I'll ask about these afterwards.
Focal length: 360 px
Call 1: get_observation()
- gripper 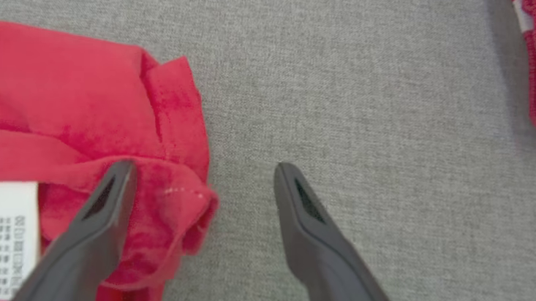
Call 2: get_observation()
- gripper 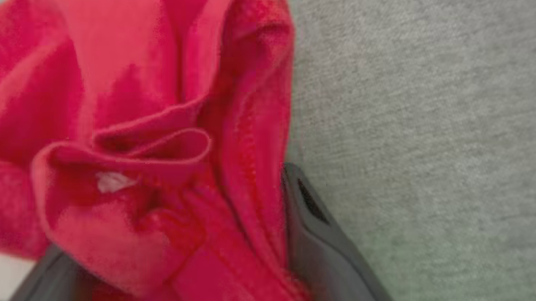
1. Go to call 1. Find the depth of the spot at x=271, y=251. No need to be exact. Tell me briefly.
Close to 134 millimeters.
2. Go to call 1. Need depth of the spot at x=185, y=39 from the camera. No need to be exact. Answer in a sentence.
The camera is 161 millimeters from the spot at x=185, y=39.
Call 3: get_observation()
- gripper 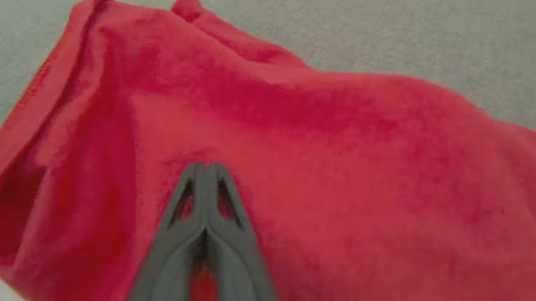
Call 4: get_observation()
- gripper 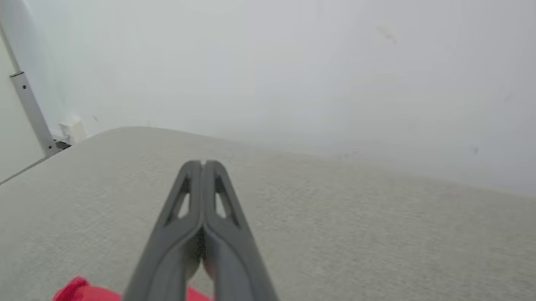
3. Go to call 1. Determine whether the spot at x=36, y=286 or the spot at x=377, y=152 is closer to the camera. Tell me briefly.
the spot at x=36, y=286
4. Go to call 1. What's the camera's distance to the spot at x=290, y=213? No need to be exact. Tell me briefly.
Estimated at 94 millimeters.
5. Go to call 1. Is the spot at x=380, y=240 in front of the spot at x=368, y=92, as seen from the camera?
yes
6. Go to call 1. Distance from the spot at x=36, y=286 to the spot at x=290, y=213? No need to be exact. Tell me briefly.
Approximately 59 millimeters.
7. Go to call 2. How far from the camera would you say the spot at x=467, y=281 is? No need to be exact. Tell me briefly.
Looks like 88 millimeters.
